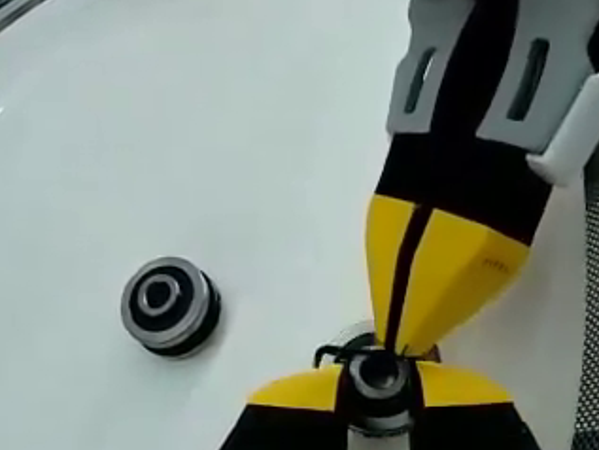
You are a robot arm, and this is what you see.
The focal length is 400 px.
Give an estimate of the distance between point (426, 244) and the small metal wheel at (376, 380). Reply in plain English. 5.3 cm
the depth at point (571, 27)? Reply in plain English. Point (571, 27) sits about 7.6 cm away.
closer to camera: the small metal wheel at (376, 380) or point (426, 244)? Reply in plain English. It looks like point (426, 244) is nearer.
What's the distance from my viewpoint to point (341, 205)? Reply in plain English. Somewhere near 19.7 cm.
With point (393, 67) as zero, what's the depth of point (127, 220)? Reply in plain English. Around -5.2 cm, I think.
